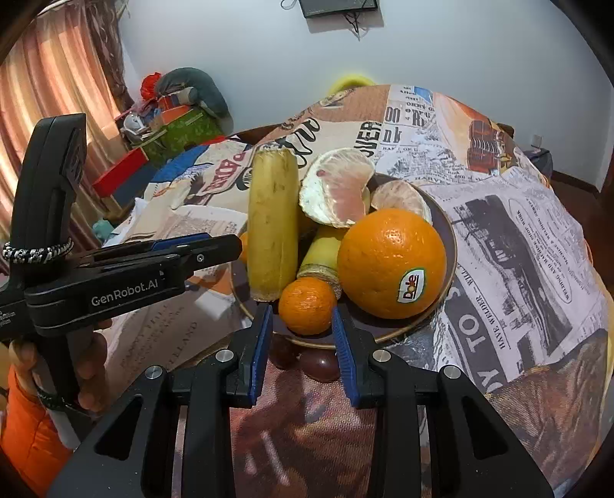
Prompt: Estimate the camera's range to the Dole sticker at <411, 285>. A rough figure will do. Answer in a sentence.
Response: Seen from the camera, the Dole sticker at <411, 285> lies at a depth of 4 in.

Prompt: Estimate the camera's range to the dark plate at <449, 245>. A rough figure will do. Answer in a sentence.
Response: Seen from the camera, the dark plate at <449, 245> lies at a depth of 6 in.

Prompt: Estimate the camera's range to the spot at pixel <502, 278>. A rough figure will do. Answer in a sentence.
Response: Seen from the camera, the spot at pixel <502, 278> lies at a depth of 5 in.

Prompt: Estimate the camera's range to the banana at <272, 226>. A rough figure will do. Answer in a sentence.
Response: Seen from the camera, the banana at <272, 226> lies at a depth of 6 in.

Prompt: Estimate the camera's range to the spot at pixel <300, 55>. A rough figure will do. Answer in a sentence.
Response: Seen from the camera, the spot at pixel <300, 55> lies at a depth of 40 in.

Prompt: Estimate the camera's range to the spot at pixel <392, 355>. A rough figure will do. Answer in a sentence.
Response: Seen from the camera, the spot at pixel <392, 355> lies at a depth of 3 in.

